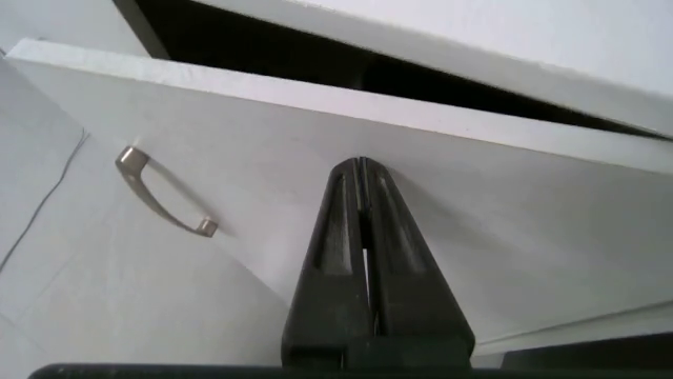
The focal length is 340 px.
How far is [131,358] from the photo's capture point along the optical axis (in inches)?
33.74

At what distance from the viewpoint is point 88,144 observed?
125.1 cm

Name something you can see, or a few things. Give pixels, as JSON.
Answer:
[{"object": "handle", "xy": [150, 200]}]

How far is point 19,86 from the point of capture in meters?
1.445
